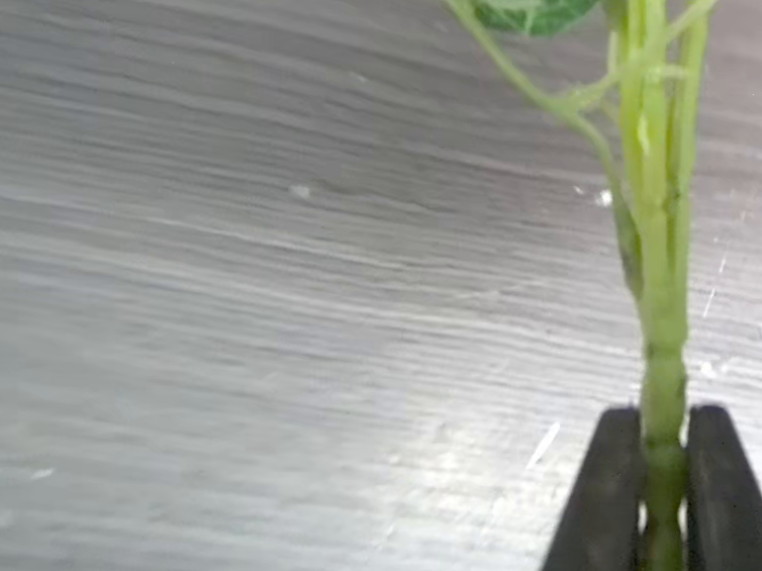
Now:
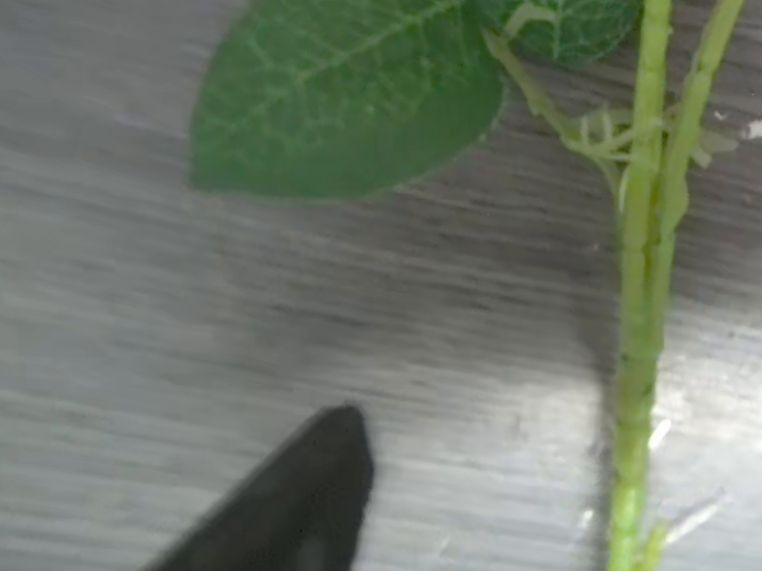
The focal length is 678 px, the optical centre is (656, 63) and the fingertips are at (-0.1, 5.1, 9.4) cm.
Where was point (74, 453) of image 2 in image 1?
[124, 465]
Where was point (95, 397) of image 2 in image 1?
[142, 422]
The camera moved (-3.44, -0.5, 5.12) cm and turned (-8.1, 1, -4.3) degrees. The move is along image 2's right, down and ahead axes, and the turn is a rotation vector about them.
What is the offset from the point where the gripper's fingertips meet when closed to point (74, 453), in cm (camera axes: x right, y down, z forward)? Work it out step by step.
Match in image 1: (124, 465)
Lens distortion: small
Without the rotation = (124, 465) rotated by (8.1, -1, 4.3) degrees = (117, 311)
Disparity in y = 311 - 453 = -142 px
Pixels from centre = 311 - 63 = 248 px
Depth = (focal length · move down - pixels from centre · move ahead) / disparity = (678 · (-0.5) - 248 · 5.12) / (-142) = (-339 - 1269.76) / (-142) = -1608.76 / (-142) = 11.3 cm
Right of the camera ≈ -9.8 cm
Down from the camera ≈ 6.1 cm
From the fingertips = (right, down, depth) - fingertips = (-9.8, 6.1, 11.3) - (-0.1, 5.1, 9.4) = (-9.7, 1.0, 1.9) cm
Between the fingers? no
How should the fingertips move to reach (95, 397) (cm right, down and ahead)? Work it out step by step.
Match in image 1: (142, 422)
Lens distortion: small
Without the rotation = (142, 422) rotated by (8.1, -1, 4.3) degrees = (133, 274)
Disparity in y = 274 - 397 = -123 px
Pixels from centre = 274 - 63 = 211 px
Depth = (focal length · move down - pixels from centre · move ahead) / disparity = (678 · (-0.5) - 211 · 5.12) / (-123) = (-339 - 1080.32) / (-123) = -1419.32 / (-123) = 11.5 cm
Right of the camera ≈ -9.6 cm
Down from the camera ≈ 5.3 cm
From the fingertips = (right, down, depth) - fingertips = (-9.6, 5.3, 11.5) - (-0.1, 5.1, 9.4) = (-9.5, 0.2, 2.1) cm
Between the fingers? no
